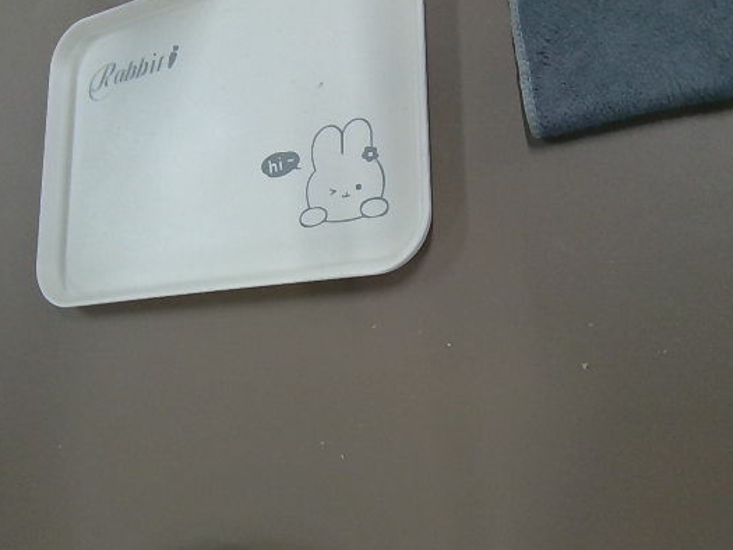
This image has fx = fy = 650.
Comparing the spot at pixel (638, 547) with the spot at pixel (201, 42), the nearer to the camera is the spot at pixel (638, 547).
Between the spot at pixel (370, 34) and the spot at pixel (482, 493), the object deeper in the scene is the spot at pixel (370, 34).
The distance between the lens and the spot at pixel (561, 459) is 311 mm.
Going straight from the spot at pixel (592, 215) to the spot at pixel (482, 493) covers 152 mm.
Measured from the camera, the spot at pixel (394, 519) is 346 mm away.
Between the spot at pixel (394, 519) and the spot at pixel (561, 459), the distance is 97 mm.
From the viewpoint of this photo, the spot at pixel (592, 215) is 323 mm away.
